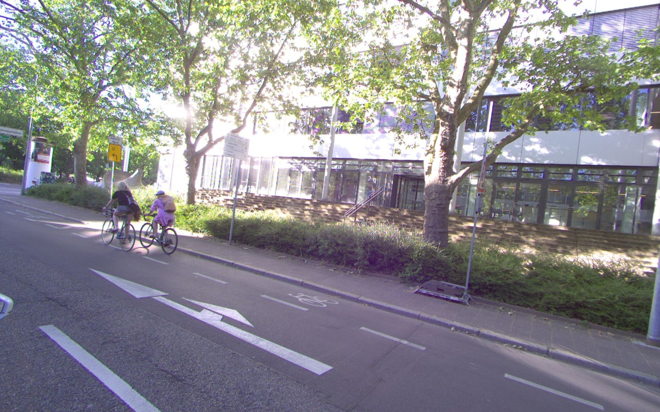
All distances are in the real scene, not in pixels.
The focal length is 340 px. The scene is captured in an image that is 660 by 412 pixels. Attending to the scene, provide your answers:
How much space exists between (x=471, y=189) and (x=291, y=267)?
15394 millimetres

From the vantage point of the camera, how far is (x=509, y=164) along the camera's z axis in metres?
19.0

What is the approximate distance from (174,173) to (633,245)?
2979 centimetres

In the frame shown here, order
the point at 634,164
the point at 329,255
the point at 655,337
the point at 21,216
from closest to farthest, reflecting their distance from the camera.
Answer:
1. the point at 655,337
2. the point at 329,255
3. the point at 21,216
4. the point at 634,164

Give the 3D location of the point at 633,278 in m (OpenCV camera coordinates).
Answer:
(6.35, 1.28, 7.14)

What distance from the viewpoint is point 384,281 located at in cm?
825

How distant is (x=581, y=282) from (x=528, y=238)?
6485 mm

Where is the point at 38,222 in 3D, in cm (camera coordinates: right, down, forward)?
(-1008, 25, 1166)

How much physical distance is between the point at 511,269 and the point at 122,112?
22.6 meters

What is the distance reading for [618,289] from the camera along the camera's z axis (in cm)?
672

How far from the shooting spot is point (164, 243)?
9039 mm

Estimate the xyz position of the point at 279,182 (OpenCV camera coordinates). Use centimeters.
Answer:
(-433, -260, 2817)

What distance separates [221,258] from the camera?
9.11 m

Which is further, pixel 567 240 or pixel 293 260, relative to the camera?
pixel 567 240

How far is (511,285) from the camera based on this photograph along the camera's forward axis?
728 cm

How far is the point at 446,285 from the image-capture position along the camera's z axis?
7.33m

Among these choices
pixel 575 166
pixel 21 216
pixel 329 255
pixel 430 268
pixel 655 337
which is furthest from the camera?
pixel 575 166

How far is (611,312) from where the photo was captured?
6.37 m

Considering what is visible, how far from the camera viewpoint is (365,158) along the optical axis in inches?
923

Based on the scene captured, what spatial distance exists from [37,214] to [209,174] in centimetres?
1949

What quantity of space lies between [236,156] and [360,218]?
8.06 m

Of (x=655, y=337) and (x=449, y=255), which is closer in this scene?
(x=655, y=337)

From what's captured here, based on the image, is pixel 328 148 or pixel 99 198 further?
pixel 328 148
